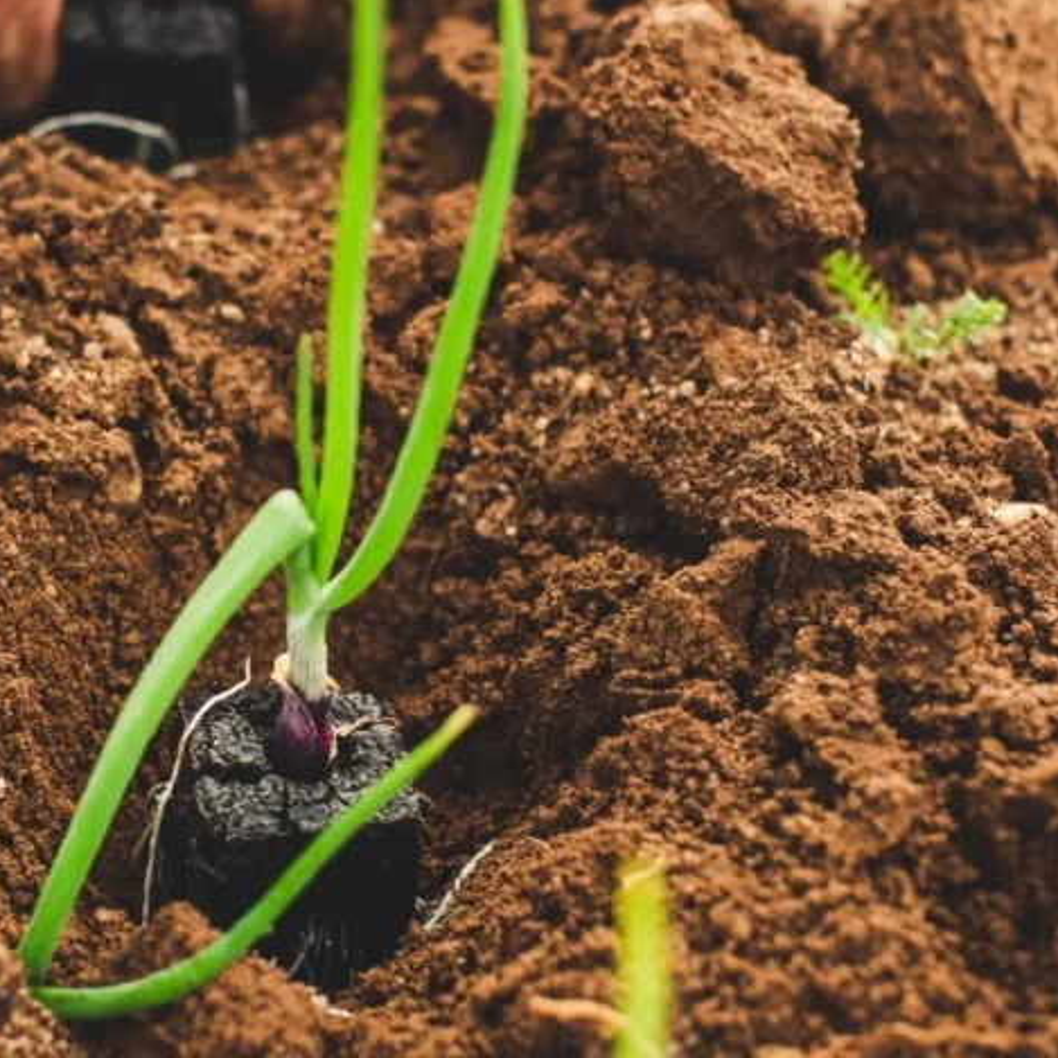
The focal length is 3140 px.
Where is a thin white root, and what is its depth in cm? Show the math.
Location: (170, 786)
Edges: (143, 923), (247, 662)
Size in pixels = √((247 − 143)² + (923 − 662)²) = 281 px
Physical size ≈ 4.3 cm
Distance = focal length × physical size ÷ size in pixels = 3140 × 4.3 ÷ 281 = 48.0 cm
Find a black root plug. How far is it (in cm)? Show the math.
Location: (283, 822)
Edges: (192, 707), (380, 959)
Size in pixels = √((380 − 192)² + (959 − 707)²) = 314 px
Physical size ≈ 4.6 cm
Distance = focal length × physical size ÷ size in pixels = 3140 × 4.6 ÷ 314 = 46.0 cm
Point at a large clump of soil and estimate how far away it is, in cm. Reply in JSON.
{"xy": [971, 62], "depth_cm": 53.7}
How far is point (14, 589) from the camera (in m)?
0.49
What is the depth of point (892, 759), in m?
0.44
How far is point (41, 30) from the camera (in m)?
0.56
